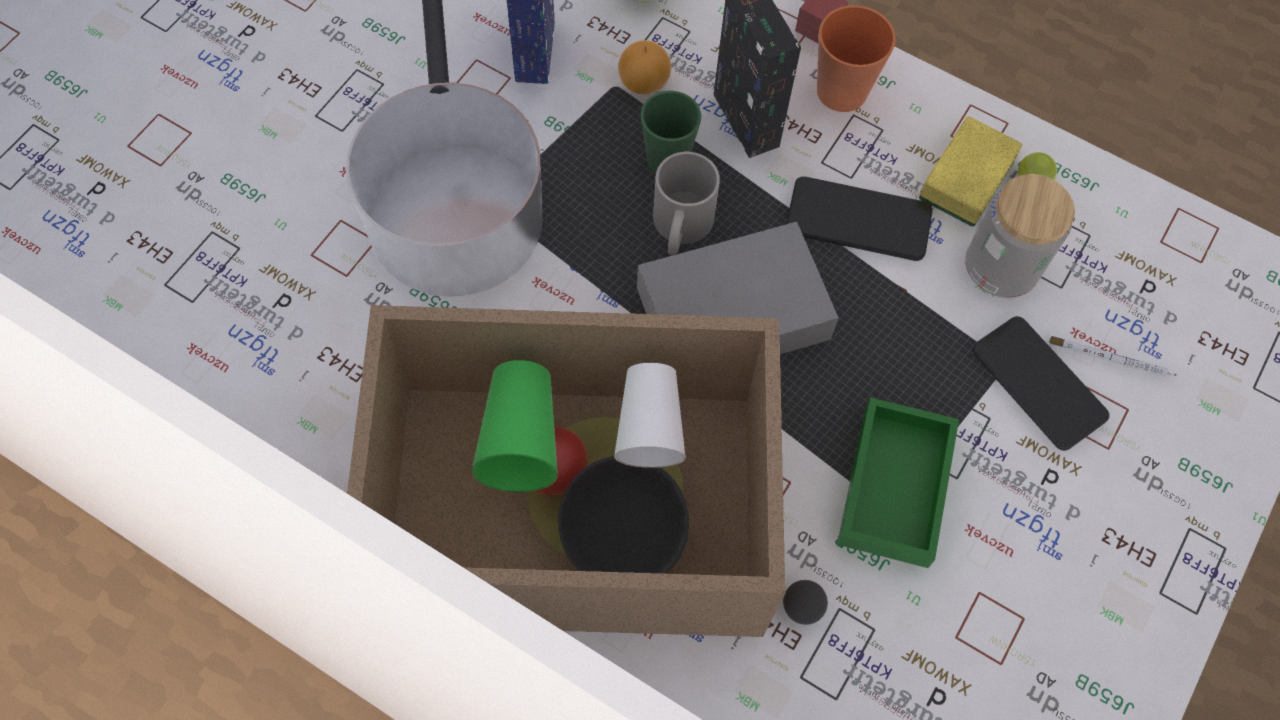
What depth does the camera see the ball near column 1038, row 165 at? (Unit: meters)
The depth is 1.42 metres.
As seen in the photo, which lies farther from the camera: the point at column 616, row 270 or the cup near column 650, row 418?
The point at column 616, row 270 is deeper.
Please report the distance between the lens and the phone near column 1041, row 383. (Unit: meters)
The phone near column 1041, row 383 sits about 1.35 metres away.
